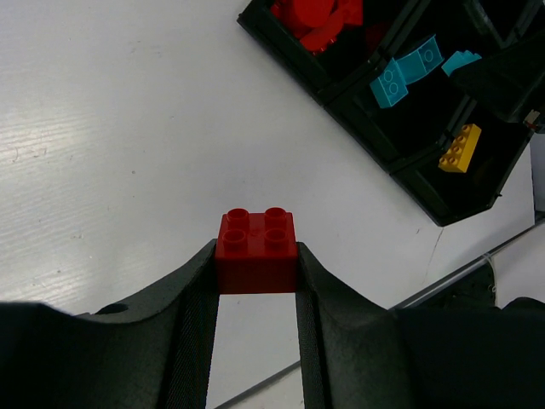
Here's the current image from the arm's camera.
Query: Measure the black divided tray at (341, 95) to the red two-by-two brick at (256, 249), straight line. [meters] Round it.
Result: About 0.26 meters
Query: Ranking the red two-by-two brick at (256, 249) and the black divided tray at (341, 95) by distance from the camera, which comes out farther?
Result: The black divided tray
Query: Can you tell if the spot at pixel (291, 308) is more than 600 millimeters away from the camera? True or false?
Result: False
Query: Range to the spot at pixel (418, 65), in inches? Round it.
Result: About 15 inches
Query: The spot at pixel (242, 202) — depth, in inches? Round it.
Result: About 14 inches
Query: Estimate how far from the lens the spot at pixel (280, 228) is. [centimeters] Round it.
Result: About 14 centimeters
